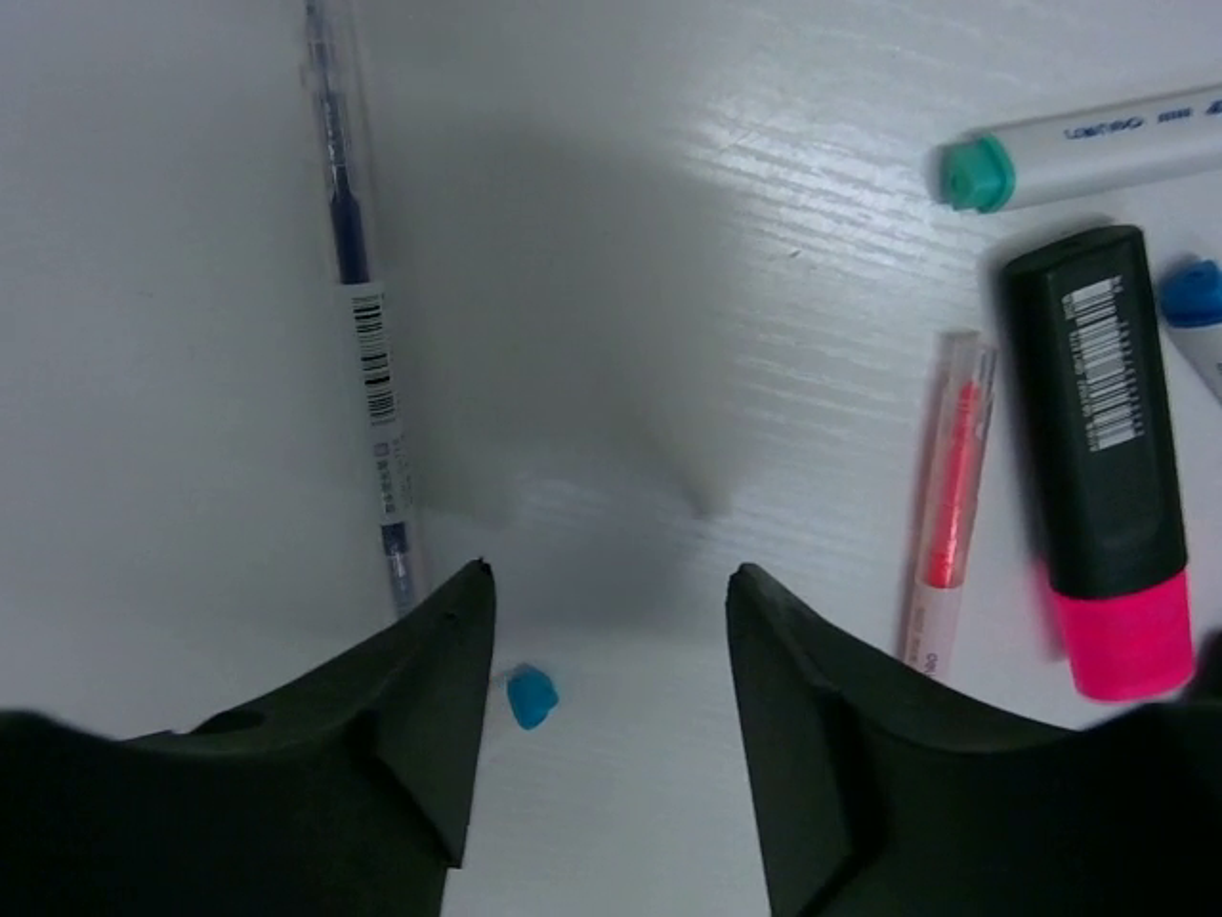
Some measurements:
How far is the small blue cap at column 531, row 698 from the red pen at column 949, row 497? Answer: ~104 millimetres
the small blue cap at column 531, row 698, width Answer: ~12 millimetres
Identify whichever of the green-capped pen at column 1089, row 155 and the small blue cap at column 531, row 698 lies farther from the camera. Answer: The small blue cap
What is the distance between the green-capped pen at column 1089, row 155 and the pink highlighter at column 1106, row 461, measured point to point? Answer: ~56 millimetres
